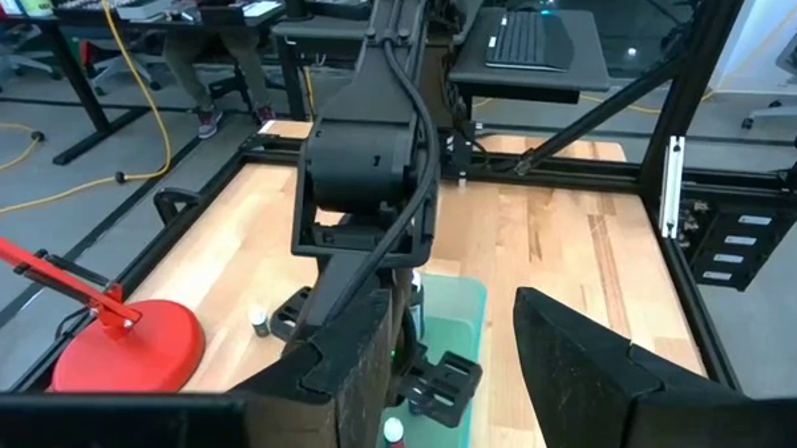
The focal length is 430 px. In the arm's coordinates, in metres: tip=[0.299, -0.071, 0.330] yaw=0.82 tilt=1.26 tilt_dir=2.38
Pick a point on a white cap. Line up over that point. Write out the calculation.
White cap: pixel (393, 430)
Going straight down, the gripper lands: below the picture
Gap right in the picture ≈ -0.022 m
Gap up in the picture ≈ 0.128 m
Picture right, in the arm's axes = (cos(yaw), sin(yaw)) = (cos(0.82), sin(0.82)) = (0.682, 0.731)
Picture up, in the arm's axes = (-sin(yaw), cos(yaw)) = (-0.731, 0.682)
Move = gap right × picture right + gap up × picture up = -0.022 × (0.682, 0.731) + 0.128 × (-0.731, 0.682) = (-0.109, 0.071) m
Target = tip + move = (0.299, -0.071) + (-0.109, 0.071) = (0.190, 0.000) m
Length of the move = √((-0.109)² + 0.071²) = 0.130 m
Lined up to begin with (within 0.02 m)? 0.130 ≥ 0.02, so no
